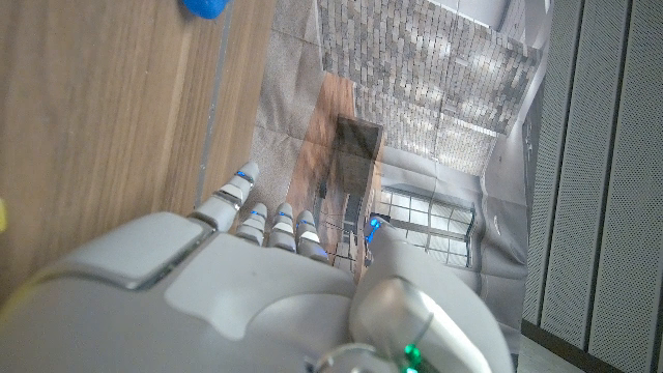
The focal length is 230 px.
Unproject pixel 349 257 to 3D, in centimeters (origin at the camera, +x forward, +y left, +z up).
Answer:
(54.3, -5.4, -14.3)

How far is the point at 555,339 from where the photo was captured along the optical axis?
3.790 ft

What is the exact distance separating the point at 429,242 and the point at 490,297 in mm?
242

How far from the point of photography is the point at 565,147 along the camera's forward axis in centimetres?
122.0

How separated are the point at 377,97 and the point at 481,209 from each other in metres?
0.406

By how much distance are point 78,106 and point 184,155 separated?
0.111 meters

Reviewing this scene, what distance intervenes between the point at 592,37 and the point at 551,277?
1.160m

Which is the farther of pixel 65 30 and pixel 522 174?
pixel 522 174

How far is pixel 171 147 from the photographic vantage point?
0.187m

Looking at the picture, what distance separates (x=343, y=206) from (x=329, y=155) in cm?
12.2

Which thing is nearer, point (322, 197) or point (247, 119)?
point (247, 119)

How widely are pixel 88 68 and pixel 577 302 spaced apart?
1.724 metres

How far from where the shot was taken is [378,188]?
59.3cm

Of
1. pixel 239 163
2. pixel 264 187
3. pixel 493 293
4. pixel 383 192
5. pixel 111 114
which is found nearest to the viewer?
pixel 111 114

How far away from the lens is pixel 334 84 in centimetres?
57.2

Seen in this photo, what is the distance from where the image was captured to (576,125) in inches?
46.68

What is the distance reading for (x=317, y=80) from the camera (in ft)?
1.851

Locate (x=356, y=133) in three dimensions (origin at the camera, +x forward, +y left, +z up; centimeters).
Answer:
(57.7, -7.5, 13.7)

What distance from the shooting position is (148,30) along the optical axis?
0.140 metres

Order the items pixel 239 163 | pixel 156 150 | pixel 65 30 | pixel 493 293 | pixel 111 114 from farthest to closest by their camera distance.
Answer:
pixel 493 293 → pixel 239 163 → pixel 156 150 → pixel 111 114 → pixel 65 30

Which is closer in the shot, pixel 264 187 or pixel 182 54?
pixel 182 54

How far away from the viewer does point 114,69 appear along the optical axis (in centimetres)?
12.0

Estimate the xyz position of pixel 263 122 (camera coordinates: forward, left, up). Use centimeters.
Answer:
(53.7, 14.8, 15.0)
